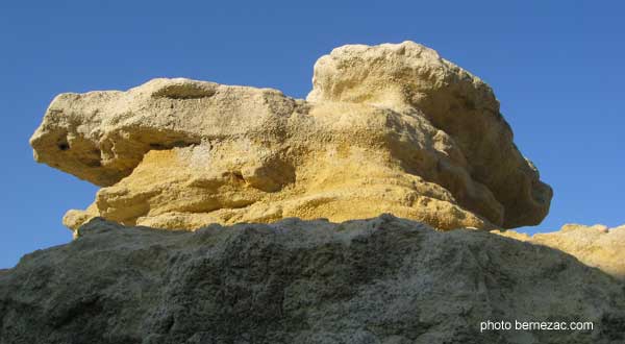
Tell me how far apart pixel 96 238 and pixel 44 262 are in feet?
0.98

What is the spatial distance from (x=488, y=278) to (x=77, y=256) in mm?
1785

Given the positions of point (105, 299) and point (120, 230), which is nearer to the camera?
point (105, 299)

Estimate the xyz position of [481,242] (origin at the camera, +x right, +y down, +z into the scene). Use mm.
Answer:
(701, 291, 3635)

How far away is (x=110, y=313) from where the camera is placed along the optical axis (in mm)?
3512

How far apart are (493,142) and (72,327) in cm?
543

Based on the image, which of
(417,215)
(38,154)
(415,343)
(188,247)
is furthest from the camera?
(38,154)

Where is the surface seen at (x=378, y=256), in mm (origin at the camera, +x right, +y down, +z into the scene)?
(255, 327, 3383)

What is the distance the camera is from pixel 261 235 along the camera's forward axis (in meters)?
3.44

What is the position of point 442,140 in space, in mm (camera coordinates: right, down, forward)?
(1083, -265, 7324)

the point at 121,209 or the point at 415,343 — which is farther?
the point at 121,209

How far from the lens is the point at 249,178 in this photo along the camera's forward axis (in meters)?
6.43

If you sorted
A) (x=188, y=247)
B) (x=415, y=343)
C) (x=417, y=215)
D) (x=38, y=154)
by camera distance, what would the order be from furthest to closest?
(x=38, y=154), (x=417, y=215), (x=188, y=247), (x=415, y=343)

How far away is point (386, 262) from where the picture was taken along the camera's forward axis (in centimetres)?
338

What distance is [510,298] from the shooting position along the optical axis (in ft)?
11.1

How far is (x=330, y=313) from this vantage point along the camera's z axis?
3.27m

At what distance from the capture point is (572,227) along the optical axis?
4848 millimetres

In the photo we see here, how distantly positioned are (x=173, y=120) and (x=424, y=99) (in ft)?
7.56

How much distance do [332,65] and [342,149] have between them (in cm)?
167

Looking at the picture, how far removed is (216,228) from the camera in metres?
3.79

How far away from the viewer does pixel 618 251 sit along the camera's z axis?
13.5 ft

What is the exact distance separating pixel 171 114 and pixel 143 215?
2.63 ft
